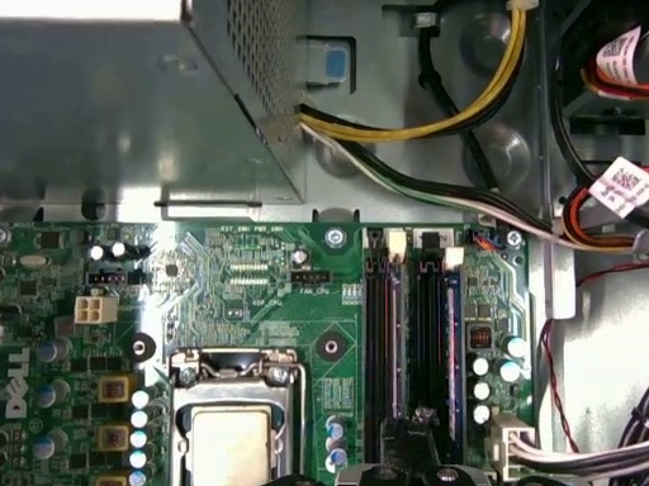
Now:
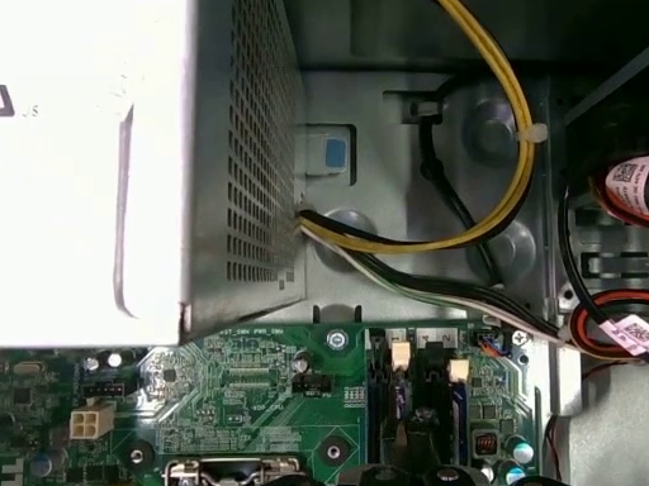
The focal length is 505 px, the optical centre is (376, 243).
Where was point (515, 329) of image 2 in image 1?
[510, 228]
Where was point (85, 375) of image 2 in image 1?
[90, 264]
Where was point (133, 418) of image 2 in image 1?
[136, 311]
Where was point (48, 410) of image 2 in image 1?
[54, 302]
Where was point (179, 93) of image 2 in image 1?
out of view
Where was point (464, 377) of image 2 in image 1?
[459, 266]
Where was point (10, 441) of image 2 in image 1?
[17, 330]
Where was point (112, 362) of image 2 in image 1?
[115, 251]
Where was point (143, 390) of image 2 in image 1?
[146, 284]
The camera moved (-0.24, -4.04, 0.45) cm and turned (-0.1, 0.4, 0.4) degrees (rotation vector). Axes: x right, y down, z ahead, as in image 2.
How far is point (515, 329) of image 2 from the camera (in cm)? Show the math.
Same point in image 1: (510, 228)
Lens distortion: small
Corrected for the turn = (510, 228) rotated by (0.1, -0.4, -0.4) degrees = (506, 226)
Parallax in y = 226 - 329 = -103 px
Pixels from centre = 226 - 243 = -17 px
Depth = (focal length * move down - pixels from centre * move ahead) / parallax = (505 * (-4.04) - (-17) * 0.45) / (-103) = (-2040.2 - (-7.65)) / (-103) = -2032.55 / (-103) = 19.7 cm
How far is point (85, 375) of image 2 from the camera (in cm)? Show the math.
Same point in image 1: (90, 264)
Lens distortion: small
Corrected for the turn = (90, 264) rotated by (0.1, -0.4, -0.4) degrees = (85, 265)
Parallax in y = 265 - 375 = -110 px
Pixels from centre = 265 - 243 = 22 px
Depth = (focal length * move down - pixels from centre * move ahead) / parallax = (505 * (-4.04) - 22 * 0.45) / (-110) = (-2040.2 - 9.9) / (-110) = -2050.1 / (-110) = 18.6 cm
